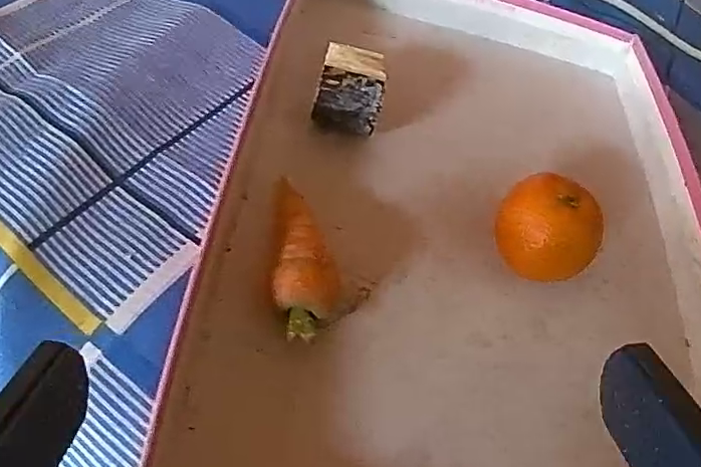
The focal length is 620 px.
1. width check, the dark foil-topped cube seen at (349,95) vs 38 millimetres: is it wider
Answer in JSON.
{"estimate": false}
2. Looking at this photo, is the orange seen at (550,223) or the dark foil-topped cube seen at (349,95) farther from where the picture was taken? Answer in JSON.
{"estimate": "dark foil-topped cube"}
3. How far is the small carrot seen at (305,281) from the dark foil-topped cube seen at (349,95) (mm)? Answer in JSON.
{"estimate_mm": 81}
